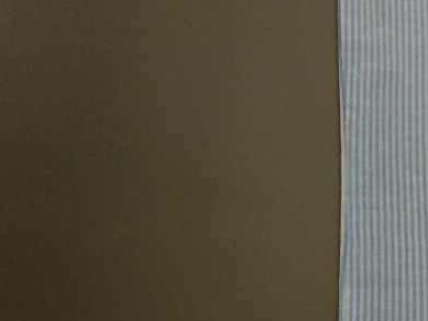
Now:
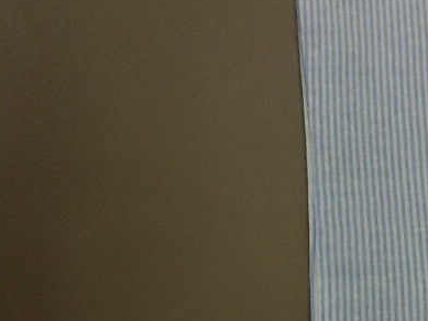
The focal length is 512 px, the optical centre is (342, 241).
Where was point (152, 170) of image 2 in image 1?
[191, 174]
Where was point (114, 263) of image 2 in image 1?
[151, 262]
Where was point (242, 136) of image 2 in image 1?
[280, 146]
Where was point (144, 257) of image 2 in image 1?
[180, 258]
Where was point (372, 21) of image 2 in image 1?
[411, 41]
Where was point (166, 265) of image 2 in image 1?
[200, 267]
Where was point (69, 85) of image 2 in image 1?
[116, 87]
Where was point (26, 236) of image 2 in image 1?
[67, 231]
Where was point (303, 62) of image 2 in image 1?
[342, 77]
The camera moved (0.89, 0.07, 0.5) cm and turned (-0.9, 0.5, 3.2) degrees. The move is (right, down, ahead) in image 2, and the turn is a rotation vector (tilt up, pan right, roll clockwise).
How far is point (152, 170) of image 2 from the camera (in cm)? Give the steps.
Match in image 1: (191, 174)
Lens distortion: small
With the camera's turn undone = (191, 174) rotated by (0.9, -0.5, -3.2) degrees = (182, 174)
Shift in x = 182 - 152 = 30 px
Pixels from centre = 182 - 342 = -160 px
Depth = (focal length * move right - pixels from centre * move ahead) / shift = (512 * 0.89 - (-160) * 0.5) / 30 = (455.68 - (-80)) / 30 = 535.68 / 30 = 17.9 cm
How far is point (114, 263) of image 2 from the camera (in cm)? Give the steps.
Match in image 1: (151, 262)
Lens distortion: small
With the camera's turn undone = (151, 262) rotated by (0.9, -0.5, -3.2) degrees = (147, 265)
Shift in x = 147 - 114 = 33 px
Pixels from centre = 147 - 342 = -195 px
Depth = (focal length * move right - pixels from centre * move ahead) / shift = (512 * 0.89 - (-195) * 0.5) / 33 = (455.68 - (-97.5)) / 33 = 553.18 / 33 = 16.8 cm
